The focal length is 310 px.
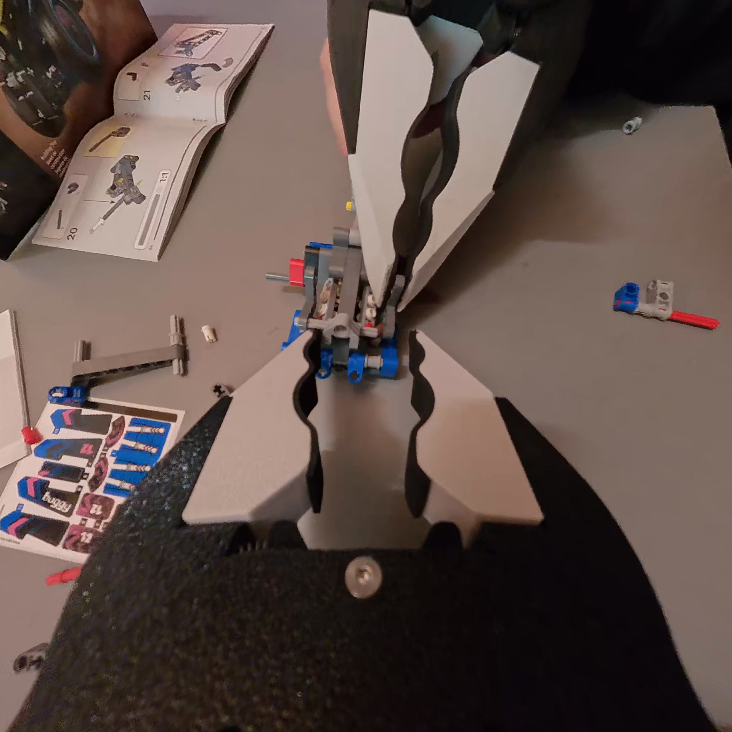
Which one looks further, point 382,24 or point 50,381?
point 50,381

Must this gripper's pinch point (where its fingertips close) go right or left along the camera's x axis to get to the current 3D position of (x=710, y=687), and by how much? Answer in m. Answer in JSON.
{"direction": "right", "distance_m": 0.132}

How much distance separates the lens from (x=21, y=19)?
0.20 meters

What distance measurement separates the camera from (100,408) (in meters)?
0.18

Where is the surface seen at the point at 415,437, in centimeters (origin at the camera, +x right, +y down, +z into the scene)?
(1.3, 1.9, 8.1)

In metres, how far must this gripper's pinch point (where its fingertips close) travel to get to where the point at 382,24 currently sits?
0.11

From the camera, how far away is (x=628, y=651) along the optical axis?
0.04 m

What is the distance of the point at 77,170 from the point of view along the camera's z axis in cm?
23.5

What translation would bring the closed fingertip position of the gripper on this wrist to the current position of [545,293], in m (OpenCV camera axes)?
(0.104, -0.028, 0.026)

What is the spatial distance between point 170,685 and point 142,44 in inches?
17.56

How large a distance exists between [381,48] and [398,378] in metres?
0.13

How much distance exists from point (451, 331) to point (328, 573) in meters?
0.15

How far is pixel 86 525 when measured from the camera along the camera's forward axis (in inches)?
6.15

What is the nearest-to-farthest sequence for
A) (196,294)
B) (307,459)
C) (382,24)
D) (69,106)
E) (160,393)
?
(307,459), (382,24), (160,393), (196,294), (69,106)

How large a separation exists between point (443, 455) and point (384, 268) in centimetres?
9.2

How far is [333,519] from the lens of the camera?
5.85 inches

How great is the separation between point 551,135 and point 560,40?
135 millimetres

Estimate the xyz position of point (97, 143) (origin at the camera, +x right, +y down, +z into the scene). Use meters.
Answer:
(-0.209, -0.174, 0.239)

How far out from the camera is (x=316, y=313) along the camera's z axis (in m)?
0.15

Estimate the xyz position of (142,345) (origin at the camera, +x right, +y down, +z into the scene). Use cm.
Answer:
(-13.7, -1.3, 18.9)

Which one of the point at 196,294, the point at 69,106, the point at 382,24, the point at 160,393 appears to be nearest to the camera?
the point at 382,24

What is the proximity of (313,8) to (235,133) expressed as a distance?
6.78 inches

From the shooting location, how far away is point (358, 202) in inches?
5.11

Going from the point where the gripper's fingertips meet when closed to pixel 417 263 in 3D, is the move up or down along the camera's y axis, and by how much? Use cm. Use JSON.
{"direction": "up", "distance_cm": 3.1}

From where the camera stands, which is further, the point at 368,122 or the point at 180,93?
the point at 180,93

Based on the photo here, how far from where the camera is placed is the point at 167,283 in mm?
203

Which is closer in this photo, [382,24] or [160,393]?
[382,24]
